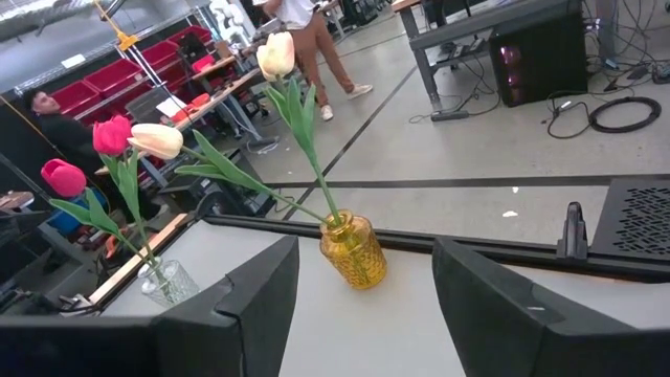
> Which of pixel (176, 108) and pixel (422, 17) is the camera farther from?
pixel (176, 108)
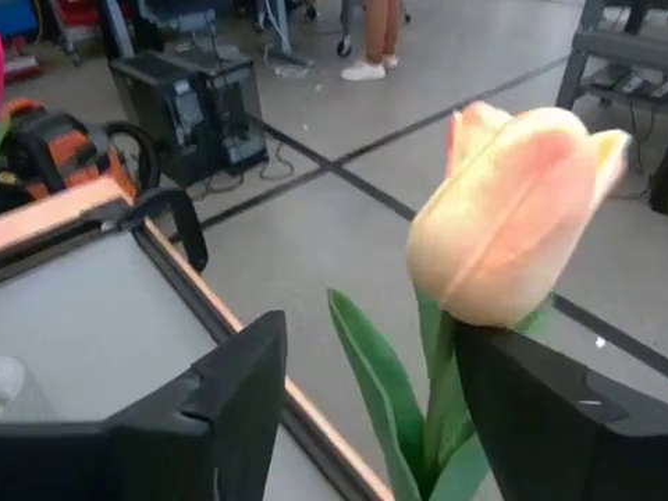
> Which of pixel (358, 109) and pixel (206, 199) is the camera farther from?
pixel (358, 109)
